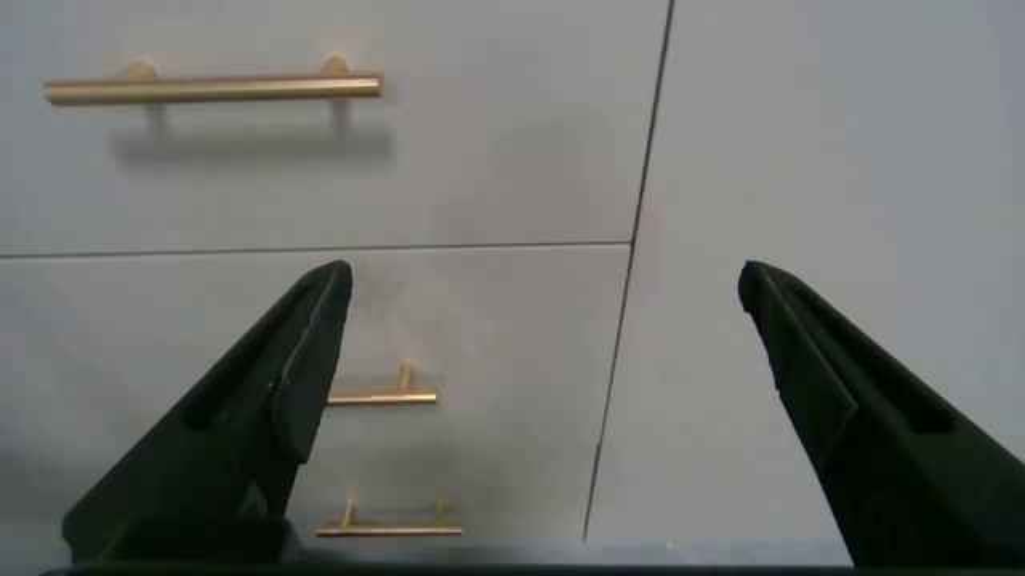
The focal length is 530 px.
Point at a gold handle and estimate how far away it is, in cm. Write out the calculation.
Pixel: (133, 87)
Opposite edges: (45, 85), (381, 76)
Size in pixels = √((381 - 45)² + (85 - 76)²) = 336 px
Actual size ≈ 14.7 cm
Depth = focal length · actual size / size in pixels = 530 · 14.7 / 336 = 23.2 cm
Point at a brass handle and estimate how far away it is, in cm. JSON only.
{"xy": [337, 530], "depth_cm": 57.3}
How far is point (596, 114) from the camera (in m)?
0.284
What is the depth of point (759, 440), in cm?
50.3
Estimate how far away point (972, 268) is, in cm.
36.7
